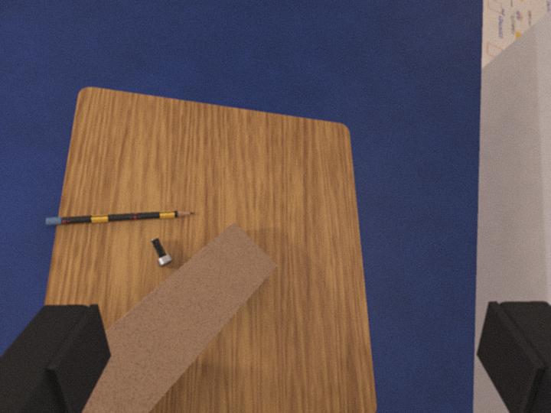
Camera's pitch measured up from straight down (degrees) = 26
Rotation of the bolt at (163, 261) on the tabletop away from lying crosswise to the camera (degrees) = 60
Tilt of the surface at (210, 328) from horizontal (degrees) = 22
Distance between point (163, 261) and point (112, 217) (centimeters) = 6.8
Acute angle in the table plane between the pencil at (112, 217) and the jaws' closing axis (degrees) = 9
